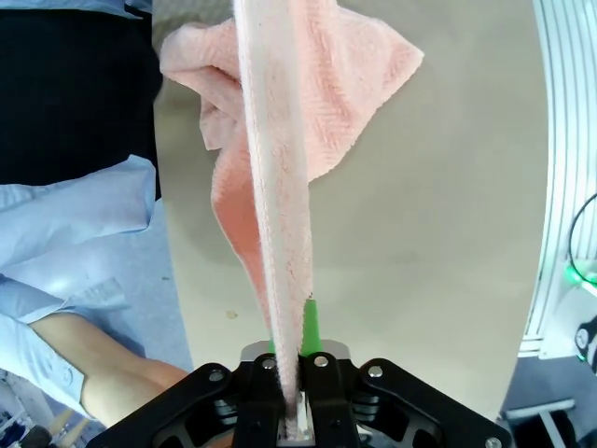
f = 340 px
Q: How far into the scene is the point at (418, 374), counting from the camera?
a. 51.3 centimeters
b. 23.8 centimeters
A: a
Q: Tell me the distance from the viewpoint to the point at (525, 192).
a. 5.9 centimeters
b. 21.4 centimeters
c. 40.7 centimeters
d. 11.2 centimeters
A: c
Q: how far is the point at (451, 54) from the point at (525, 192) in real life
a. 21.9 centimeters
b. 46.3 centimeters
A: a
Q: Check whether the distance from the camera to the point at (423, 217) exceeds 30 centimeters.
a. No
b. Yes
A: b
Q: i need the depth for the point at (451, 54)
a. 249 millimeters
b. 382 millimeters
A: b
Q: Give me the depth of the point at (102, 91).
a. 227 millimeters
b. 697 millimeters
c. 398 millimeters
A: c
